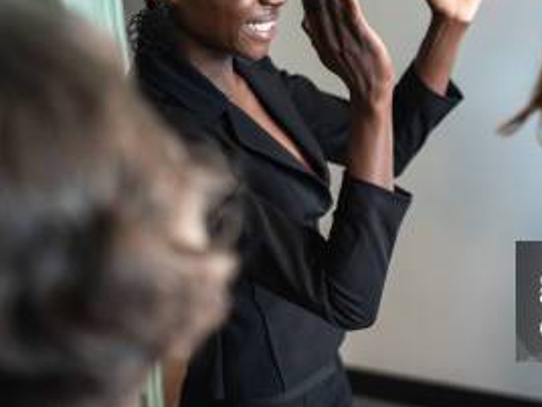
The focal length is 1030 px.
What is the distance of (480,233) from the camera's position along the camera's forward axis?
9.04ft

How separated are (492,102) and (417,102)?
3.31ft

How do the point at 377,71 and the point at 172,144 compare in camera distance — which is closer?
the point at 172,144

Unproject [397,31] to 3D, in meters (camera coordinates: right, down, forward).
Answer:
(0.33, -0.44, 2.64)

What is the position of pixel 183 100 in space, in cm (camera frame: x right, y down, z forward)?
(-12, -14, 142)

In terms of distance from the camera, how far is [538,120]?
101 inches

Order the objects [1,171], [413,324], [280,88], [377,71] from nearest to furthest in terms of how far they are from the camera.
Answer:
[1,171] < [377,71] < [280,88] < [413,324]

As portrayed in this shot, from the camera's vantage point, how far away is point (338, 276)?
127cm

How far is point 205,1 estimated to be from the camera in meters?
1.44

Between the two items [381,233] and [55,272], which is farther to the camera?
[381,233]

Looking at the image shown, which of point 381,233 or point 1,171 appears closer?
point 1,171

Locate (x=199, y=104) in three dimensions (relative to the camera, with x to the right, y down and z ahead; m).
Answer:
(-0.10, -0.14, 1.43)

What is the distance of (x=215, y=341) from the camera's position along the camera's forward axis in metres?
1.51

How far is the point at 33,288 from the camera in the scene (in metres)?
0.57

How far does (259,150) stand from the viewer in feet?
4.76

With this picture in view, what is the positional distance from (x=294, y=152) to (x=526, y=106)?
1.12 m

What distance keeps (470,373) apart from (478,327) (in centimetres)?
15

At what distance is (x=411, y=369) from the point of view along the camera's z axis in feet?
9.93

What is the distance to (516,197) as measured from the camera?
2658mm

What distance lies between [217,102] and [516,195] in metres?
1.42

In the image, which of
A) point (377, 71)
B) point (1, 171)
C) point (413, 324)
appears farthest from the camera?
point (413, 324)

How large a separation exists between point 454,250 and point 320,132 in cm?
119

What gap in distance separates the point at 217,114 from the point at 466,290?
1.58 m
